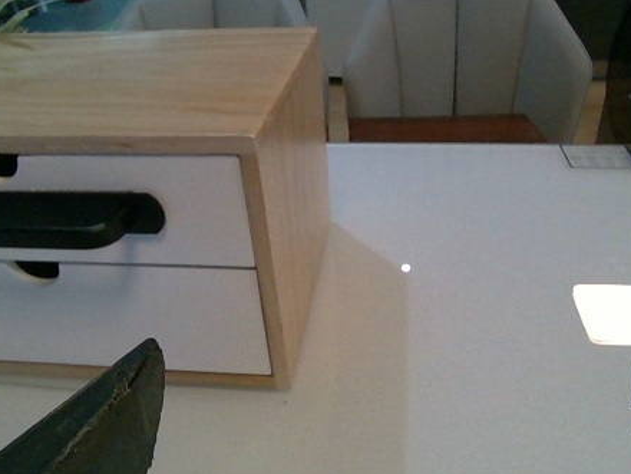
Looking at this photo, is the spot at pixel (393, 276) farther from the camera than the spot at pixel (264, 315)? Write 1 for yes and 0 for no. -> 1
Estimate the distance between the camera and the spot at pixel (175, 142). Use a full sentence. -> The spot at pixel (175, 142) sits 13 inches from the camera.
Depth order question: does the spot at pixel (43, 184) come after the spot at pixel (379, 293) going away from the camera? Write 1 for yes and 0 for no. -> 0
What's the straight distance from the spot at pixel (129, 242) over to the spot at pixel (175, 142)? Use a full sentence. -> The 3D distance between the spot at pixel (129, 242) and the spot at pixel (175, 142) comes to 3 inches.
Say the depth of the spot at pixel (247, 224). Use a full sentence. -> Relative to the camera, the spot at pixel (247, 224) sits at a depth of 14 inches.
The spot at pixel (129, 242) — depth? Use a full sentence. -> As far as I can tell, the spot at pixel (129, 242) is 15 inches from the camera.
